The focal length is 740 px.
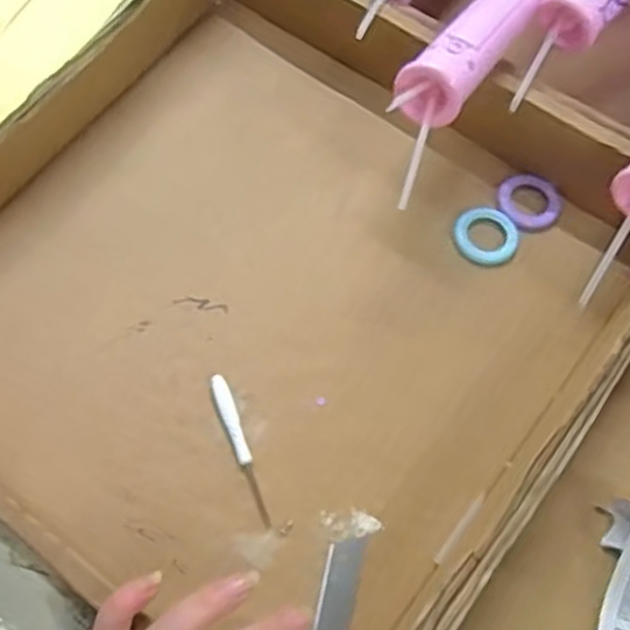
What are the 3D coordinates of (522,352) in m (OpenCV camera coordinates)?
(0.115, 0.022, 0.444)

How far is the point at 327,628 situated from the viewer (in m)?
0.370

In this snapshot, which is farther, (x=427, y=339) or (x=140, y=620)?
(x=427, y=339)

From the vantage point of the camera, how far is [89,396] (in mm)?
410

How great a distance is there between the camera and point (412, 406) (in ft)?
1.404

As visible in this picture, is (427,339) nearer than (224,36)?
Yes

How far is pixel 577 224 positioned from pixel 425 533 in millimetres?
218

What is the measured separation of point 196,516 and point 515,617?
170 millimetres

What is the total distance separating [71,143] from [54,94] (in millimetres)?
37

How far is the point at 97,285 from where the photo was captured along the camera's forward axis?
0.438 m

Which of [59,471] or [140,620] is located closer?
[140,620]

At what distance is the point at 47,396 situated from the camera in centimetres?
40.7

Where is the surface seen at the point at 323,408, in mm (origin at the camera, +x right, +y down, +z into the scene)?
(3, 53, 421)

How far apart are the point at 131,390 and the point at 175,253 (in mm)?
91

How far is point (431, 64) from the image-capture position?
41.1 cm

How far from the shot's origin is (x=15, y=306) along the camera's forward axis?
1.402ft

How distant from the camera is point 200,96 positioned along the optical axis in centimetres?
50.3

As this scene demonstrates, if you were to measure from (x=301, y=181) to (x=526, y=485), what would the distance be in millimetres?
229

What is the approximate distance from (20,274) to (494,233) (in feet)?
0.949

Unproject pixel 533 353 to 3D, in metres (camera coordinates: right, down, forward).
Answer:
(0.122, 0.023, 0.444)

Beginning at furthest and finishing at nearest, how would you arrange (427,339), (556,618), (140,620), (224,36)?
(224,36) → (427,339) → (556,618) → (140,620)

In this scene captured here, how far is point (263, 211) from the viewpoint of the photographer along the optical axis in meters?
0.469

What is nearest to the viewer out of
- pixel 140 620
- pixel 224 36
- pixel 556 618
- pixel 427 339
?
pixel 140 620
